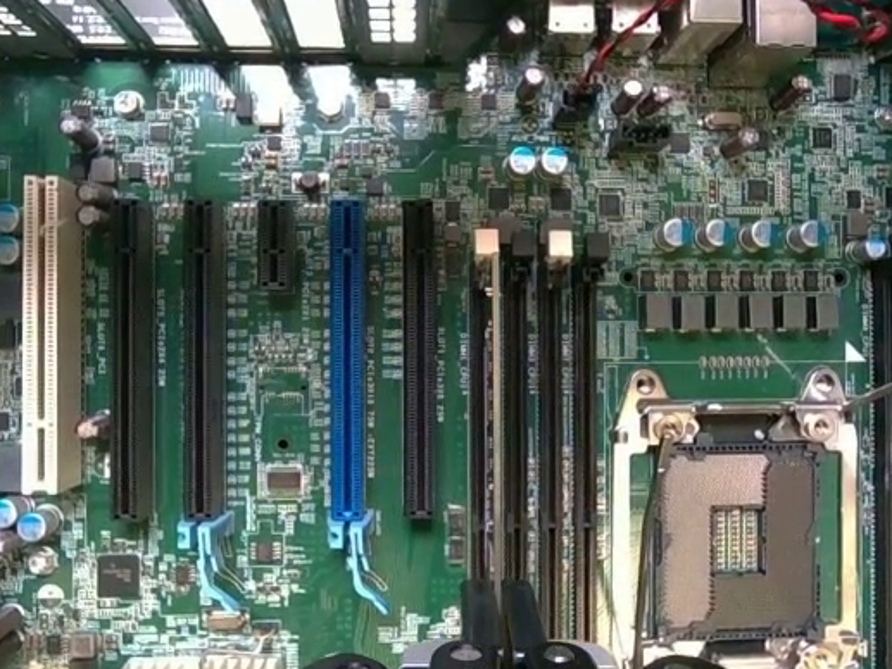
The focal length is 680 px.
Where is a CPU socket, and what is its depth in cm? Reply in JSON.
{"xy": [737, 528], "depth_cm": 20.4}
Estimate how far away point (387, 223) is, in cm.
20.1
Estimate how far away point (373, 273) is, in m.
0.20
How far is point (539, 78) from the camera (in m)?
0.19
